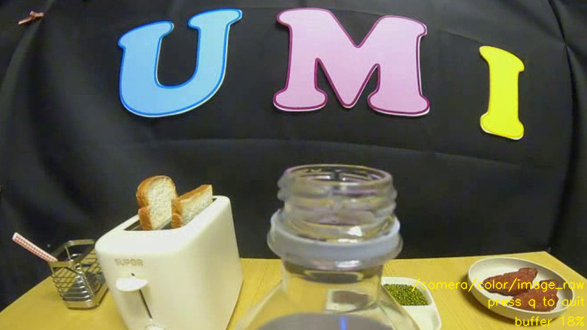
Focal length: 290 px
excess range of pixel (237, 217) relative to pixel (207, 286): 13.6 inches.
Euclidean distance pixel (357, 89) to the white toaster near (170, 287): 21.9 inches.
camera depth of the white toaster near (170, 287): 9.2 inches.
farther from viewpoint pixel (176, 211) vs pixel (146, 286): Pixel (176, 211).
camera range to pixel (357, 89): 24.0 inches.
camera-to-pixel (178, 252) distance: 9.4 inches.
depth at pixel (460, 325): 10.6 inches.
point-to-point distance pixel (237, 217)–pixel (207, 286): 13.6 inches.
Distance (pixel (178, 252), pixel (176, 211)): 3.1 inches.
